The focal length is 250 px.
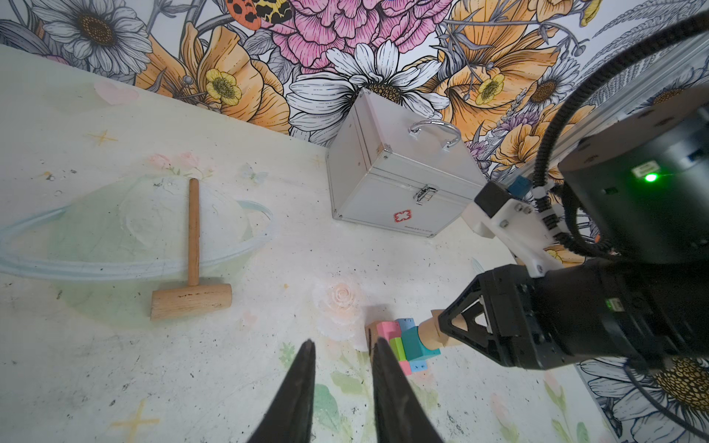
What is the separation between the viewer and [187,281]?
0.288 meters

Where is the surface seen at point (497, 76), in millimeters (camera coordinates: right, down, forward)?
(318, -267, 518)

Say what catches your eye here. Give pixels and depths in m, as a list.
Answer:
- wooden mallet [192,295]: 0.260 m
- silver case [399,180]: 0.393 m

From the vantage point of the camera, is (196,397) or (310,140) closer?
(196,397)

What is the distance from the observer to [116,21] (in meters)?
0.356

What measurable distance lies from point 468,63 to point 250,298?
54.6cm

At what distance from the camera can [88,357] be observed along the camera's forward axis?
22.0cm

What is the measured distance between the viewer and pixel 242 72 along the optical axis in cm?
43.2

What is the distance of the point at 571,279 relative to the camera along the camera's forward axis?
0.173 m

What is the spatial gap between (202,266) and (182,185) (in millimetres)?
121

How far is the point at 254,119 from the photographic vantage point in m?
0.502

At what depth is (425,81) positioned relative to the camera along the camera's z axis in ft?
1.641

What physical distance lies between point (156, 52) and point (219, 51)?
9.6 cm

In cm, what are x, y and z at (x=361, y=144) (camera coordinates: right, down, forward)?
(2.6, -10.5, 40.6)

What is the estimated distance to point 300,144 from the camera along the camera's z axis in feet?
1.719

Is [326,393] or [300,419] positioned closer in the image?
[300,419]

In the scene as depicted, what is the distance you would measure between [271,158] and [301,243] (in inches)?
6.69

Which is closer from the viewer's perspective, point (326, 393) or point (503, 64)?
point (326, 393)
